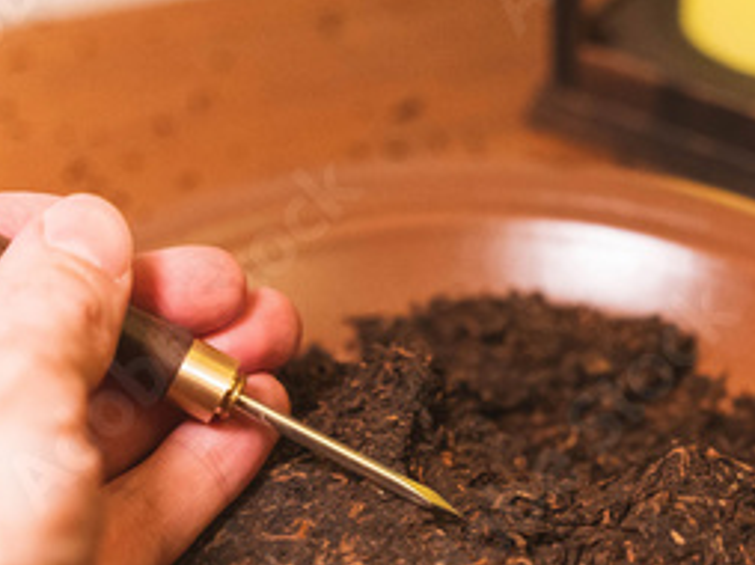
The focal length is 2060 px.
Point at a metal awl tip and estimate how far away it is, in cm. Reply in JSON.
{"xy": [346, 456], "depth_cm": 40.2}
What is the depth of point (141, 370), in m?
0.398
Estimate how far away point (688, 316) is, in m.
0.497
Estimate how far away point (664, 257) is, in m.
0.499
